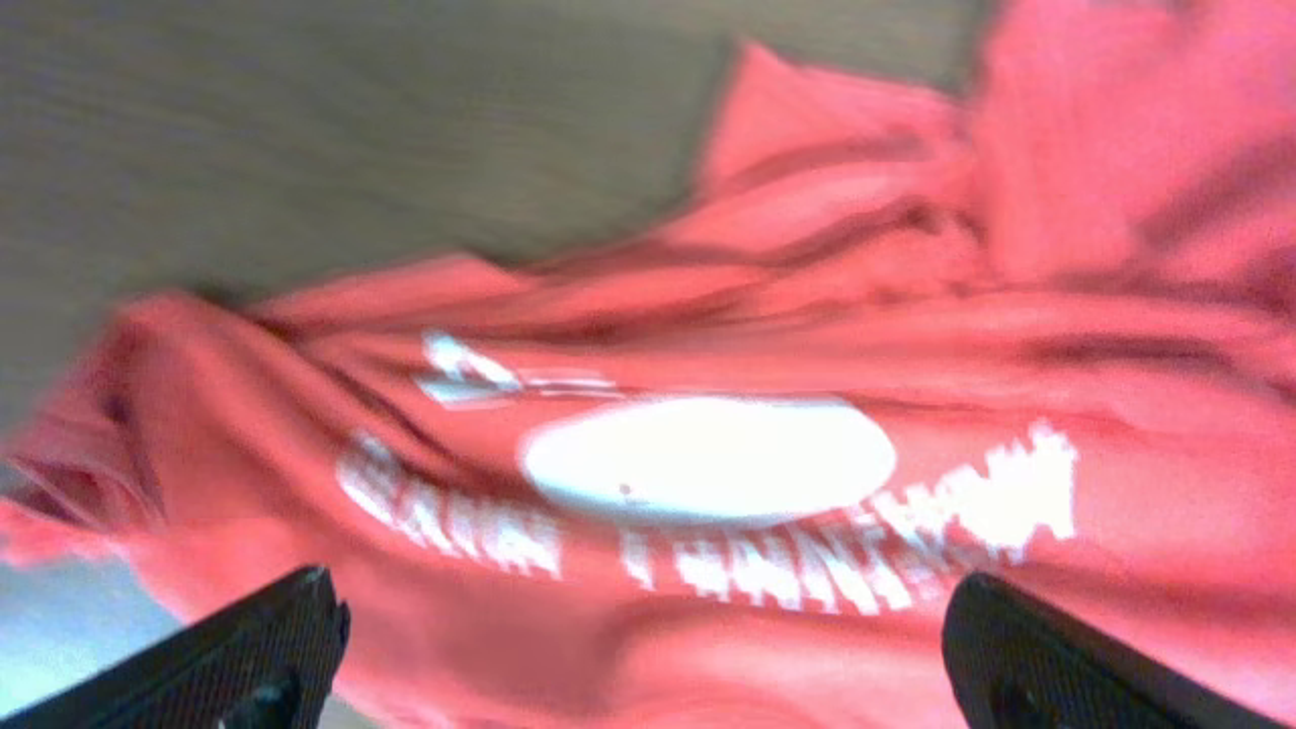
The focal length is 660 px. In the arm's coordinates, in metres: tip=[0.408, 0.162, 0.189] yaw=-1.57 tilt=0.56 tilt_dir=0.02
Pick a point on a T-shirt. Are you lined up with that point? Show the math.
T-shirt: pixel (651, 462)
Going straight down, the gripper lands at: (649, 502)
Error right in the picture ≈ 0.000 m
Error up in the picture ≈ 0.017 m
Picture right, in the arm's axes = (cos(yaw), sin(yaw)) = (cos(-1.57), sin(-1.57)) = (0.001, -1.000)
Picture up, in the arm's axes = (-sin(yaw), cos(yaw)) = (1.000, 0.001)
Move = error right · picture right + error up · picture up = 0.000 · (0.001, -1.000) + 0.017 · (1.000, 0.001) = (0.017, 0.000) m
Target = tip + move = (0.408, 0.162) + (0.017, 0.000) = (0.425, 0.162) m
Distance to move = √(0.017² + 0.000²) = 0.017 m
Lined up (within 0.02 m)? 0.017 < 0.02, so yes
